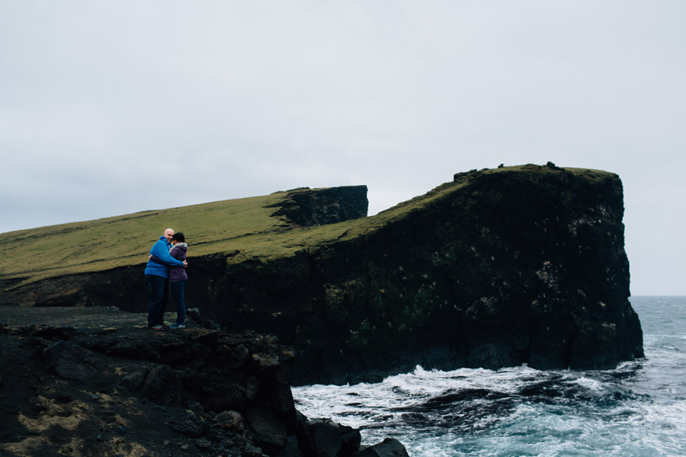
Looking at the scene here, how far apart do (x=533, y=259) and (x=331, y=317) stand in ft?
68.2

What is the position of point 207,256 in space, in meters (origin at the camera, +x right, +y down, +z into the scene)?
(-12.27, 2.52, 39.09)

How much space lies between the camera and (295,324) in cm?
3647

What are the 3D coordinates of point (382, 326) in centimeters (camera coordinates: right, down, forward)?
(339, 845, 3719)

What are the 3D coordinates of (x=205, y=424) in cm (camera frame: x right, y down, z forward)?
(-295, 421, 923)

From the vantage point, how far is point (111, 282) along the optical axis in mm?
38219

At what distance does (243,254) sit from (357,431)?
24849 mm

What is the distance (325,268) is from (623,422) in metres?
23.4

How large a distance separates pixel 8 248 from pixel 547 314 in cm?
6812

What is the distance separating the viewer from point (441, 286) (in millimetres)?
40062

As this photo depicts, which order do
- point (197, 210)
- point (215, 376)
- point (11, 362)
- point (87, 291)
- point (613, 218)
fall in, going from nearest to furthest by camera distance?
point (11, 362), point (215, 376), point (87, 291), point (613, 218), point (197, 210)

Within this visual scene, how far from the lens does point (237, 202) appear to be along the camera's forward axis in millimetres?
72688

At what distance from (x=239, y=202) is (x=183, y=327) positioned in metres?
60.1

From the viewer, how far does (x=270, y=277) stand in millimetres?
36625

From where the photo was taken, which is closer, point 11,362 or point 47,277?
point 11,362

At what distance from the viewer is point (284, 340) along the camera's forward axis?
36.1 meters

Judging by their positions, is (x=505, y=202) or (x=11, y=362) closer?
(x=11, y=362)

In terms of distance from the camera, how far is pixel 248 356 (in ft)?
42.1

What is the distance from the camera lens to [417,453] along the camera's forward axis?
20078 mm

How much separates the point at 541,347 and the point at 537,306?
376cm

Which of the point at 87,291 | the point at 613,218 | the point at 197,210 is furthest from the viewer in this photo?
the point at 197,210

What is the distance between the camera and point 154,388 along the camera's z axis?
32.0 ft

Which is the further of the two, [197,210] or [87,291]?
[197,210]
